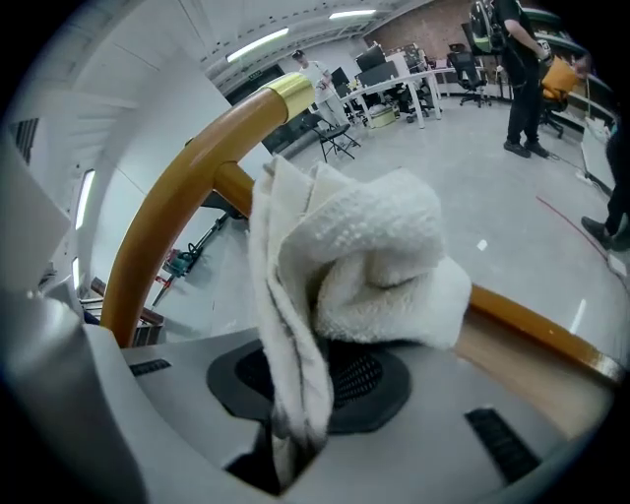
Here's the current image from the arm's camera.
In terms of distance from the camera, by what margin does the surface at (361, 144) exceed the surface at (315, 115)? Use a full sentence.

From the viewpoint, the surface at (361, 144) is farther than the surface at (315, 115) by approximately 32 centimetres.

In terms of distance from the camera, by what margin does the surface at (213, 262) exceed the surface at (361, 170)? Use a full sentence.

From the viewpoint, the surface at (213, 262) is farther than the surface at (361, 170) by approximately 62 centimetres.

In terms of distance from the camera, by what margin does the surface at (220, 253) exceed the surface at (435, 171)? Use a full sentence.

From the viewpoint, the surface at (220, 253) is farther than the surface at (435, 171) by approximately 120 centimetres.

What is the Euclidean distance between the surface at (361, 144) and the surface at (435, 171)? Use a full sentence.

The straight-line distance between the surface at (361, 144) and the surface at (435, 171) is 150 centimetres.

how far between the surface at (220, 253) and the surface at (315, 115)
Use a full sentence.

The direct distance between the surface at (220, 253) and the surface at (315, 115) works out to 254 centimetres.

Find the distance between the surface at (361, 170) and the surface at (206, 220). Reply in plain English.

Straight-line distance, the surface at (361, 170) to the surface at (206, 220): 252 centimetres.

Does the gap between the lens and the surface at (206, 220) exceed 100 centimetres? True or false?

true

